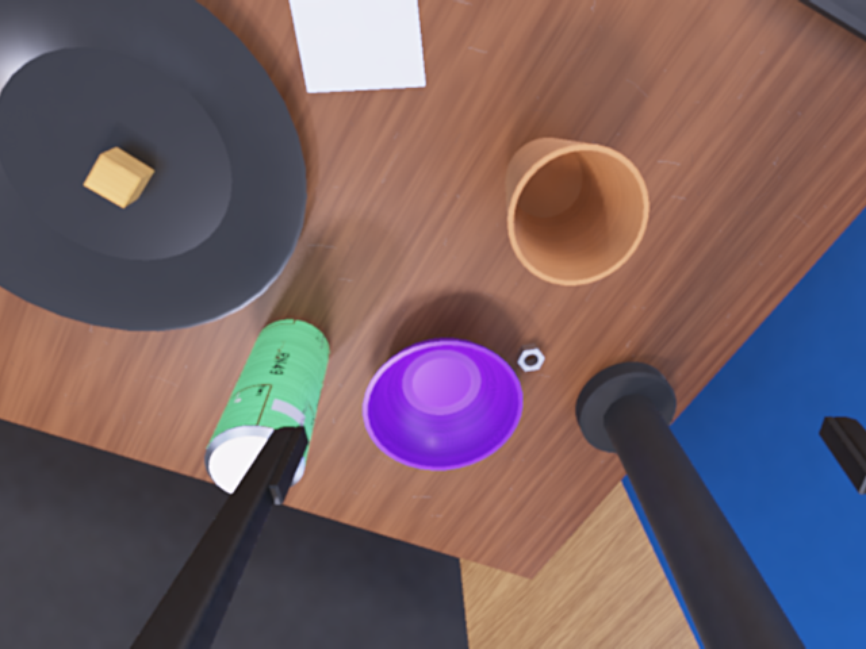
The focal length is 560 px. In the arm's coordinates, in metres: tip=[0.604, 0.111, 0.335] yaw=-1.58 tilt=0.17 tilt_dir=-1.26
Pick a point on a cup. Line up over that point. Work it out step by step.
Cup: pixel (574, 210)
Spot straight below the gripper: (452, 144)
Offset right in the image ≈ 0.083 m
Offset up in the image ≈ -0.048 m
Image right, in the arm's axes = (cos(yaw), sin(yaw)) = (cos(-1.58), sin(-1.58)) = (-0.009, -1.000)
Image up, in the arm's axes = (-sin(yaw), cos(yaw)) = (1.000, -0.009)
Move = offset right × image right + offset up × image up = 0.083 × (-0.009, -1.000) + (-0.048) × (1.000, -0.009) = (-0.049, -0.083) m
New position = tip + move = (0.604, 0.111) + (-0.049, -0.083) = (0.555, 0.028) m
Distance to move = √((-0.049)² + (-0.083)²) = 0.096 m
Already lined up (within 0.02 m)? 0.096 ≥ 0.02, so no
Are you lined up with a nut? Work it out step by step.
Nut: pixel (525, 353)
Spot straight below the gripper: (452, 144)
Offset right in the image ≈ 0.048 m
Offset up in the image ≈ -0.167 m
Image right, in the arm's axes = (cos(yaw), sin(yaw)) = (cos(-1.58), sin(-1.58)) = (-0.009, -1.000)
Image up, in the arm's axes = (-sin(yaw), cos(yaw)) = (1.000, -0.009)
Move = offset right × image right + offset up × image up = 0.048 × (-0.009, -1.000) + (-0.167) × (1.000, -0.009) = (-0.167, -0.046) m
New position = tip + move = (0.604, 0.111) + (-0.167, -0.046) = (0.437, 0.065) m
Distance to move = √((-0.167)² + (-0.046)²) = 0.173 m
Lined up (within 0.02 m)? 0.173 ≥ 0.02, so no
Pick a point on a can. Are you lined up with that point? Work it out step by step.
Can: pixel (269, 398)
Spot straight below the gripper: (452, 144)
Offset right in the image ≈ -0.124 m
Offset up in the image ≈ -0.121 m
Image right, in the arm's axes = (cos(yaw), sin(yaw)) = (cos(-1.58), sin(-1.58)) = (-0.009, -1.000)
Image up, in the arm's axes = (-sin(yaw), cos(yaw)) = (1.000, -0.009)
Move = offset right × image right + offset up × image up = -0.124 × (-0.009, -1.000) + (-0.121) × (1.000, -0.009) = (-0.120, 0.125) m
New position = tip + move = (0.604, 0.111) + (-0.120, 0.125) = (0.484, 0.236) m
Distance to move = √((-0.120)² + 0.125²) = 0.173 m
Lined up (within 0.02 m)? 0.173 ≥ 0.02, so no
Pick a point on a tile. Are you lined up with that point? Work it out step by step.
Tile: pixel (359, 43)
Spot straight below the gripper: (452, 144)
Offset right in the image ≈ -0.054 m
Offset up in the image ≈ 0.062 m
Image right, in the arm's axes = (cos(yaw), sin(yaw)) = (cos(-1.58), sin(-1.58)) = (-0.009, -1.000)
Image up, in the arm's axes = (-sin(yaw), cos(yaw)) = (1.000, -0.009)
Move = offset right × image right + offset up × image up = -0.054 × (-0.009, -1.000) + 0.062 × (1.000, -0.009) = (0.062, 0.053) m
New position = tip + move = (0.604, 0.111) + (0.062, 0.053) = (0.666, 0.164) m
Distance to move = √(0.062² + 0.053²) = 0.082 m
Lined up (within 0.02 m)? 0.082 ≥ 0.02, so no
